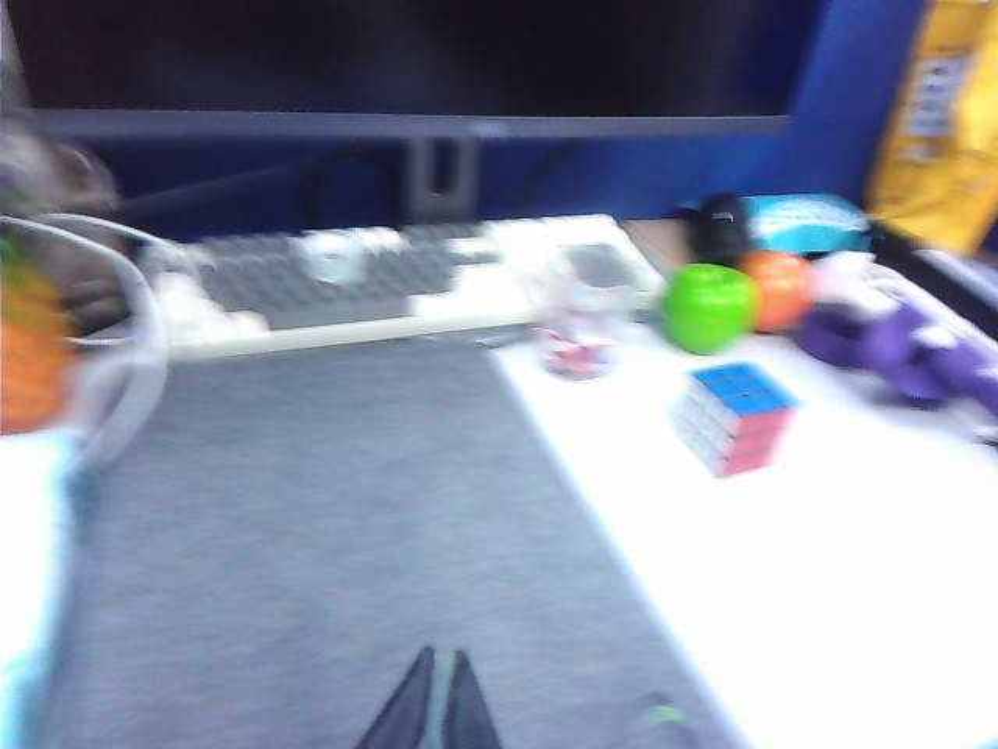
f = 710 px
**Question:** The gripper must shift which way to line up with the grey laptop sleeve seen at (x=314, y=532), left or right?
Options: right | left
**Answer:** left

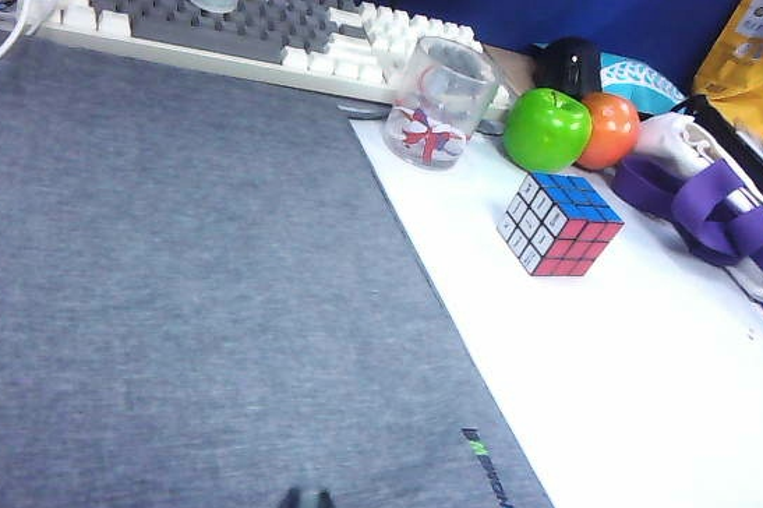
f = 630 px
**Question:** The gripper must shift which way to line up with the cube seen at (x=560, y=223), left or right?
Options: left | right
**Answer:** right

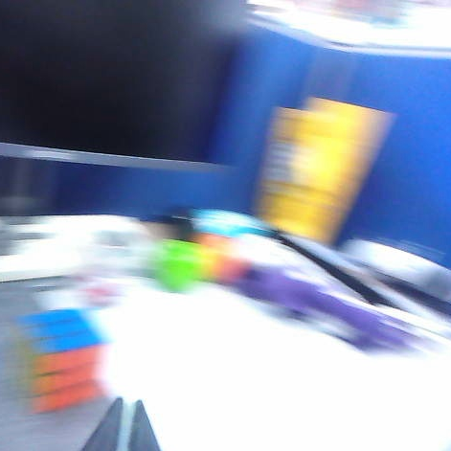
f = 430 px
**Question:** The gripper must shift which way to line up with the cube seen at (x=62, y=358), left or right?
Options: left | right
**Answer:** left

